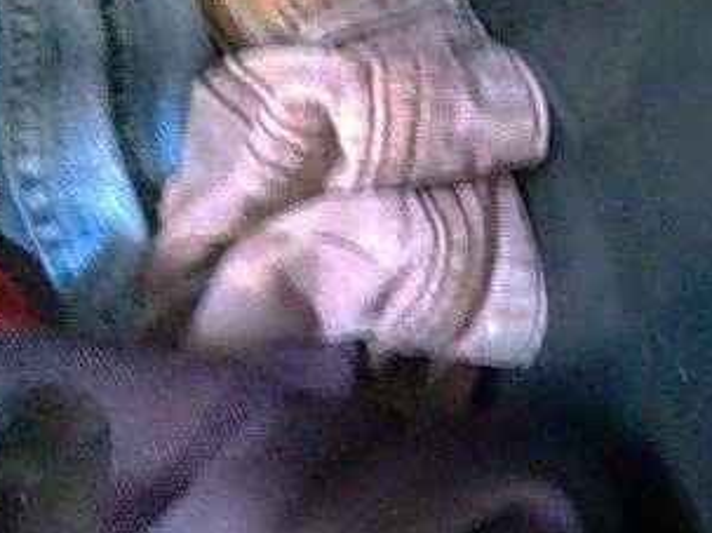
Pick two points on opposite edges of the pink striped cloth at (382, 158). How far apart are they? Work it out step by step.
Real size ≈ 7.3 cm
Edge pixels: (186, 149), (524, 166)
Size in the image = sqrt((524 - 186)^2 + (166 - 149)^2) = 338 px
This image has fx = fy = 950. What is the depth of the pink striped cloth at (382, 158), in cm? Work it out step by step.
Depth = focal length * real size / size in the image = 950 * 7.3 / 338 = 20.5 cm
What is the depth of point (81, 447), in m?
0.090
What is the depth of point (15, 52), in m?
0.194
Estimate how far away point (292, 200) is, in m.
0.198
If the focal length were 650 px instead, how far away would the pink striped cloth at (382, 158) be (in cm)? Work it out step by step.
Depth = focal length * real size / size in the image = 650 * 7.3 / 338 = 14.0 cm
